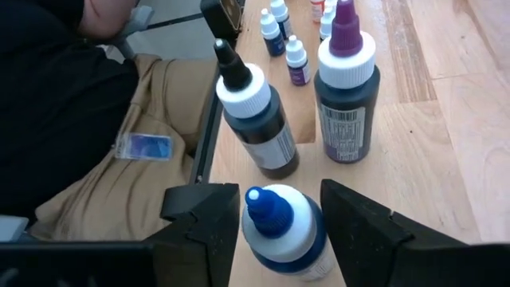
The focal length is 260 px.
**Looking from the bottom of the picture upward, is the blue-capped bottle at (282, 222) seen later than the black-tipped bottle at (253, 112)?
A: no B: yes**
A: no

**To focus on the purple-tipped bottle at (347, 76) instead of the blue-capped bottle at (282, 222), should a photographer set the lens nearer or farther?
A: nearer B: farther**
B: farther

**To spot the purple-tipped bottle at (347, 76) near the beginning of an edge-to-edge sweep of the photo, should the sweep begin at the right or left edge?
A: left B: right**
B: right

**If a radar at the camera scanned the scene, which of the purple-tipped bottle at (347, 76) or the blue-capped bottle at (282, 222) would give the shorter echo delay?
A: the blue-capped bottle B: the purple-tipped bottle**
A: the blue-capped bottle

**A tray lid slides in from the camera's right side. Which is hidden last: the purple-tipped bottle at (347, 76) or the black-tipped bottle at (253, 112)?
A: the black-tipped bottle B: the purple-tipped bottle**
A: the black-tipped bottle

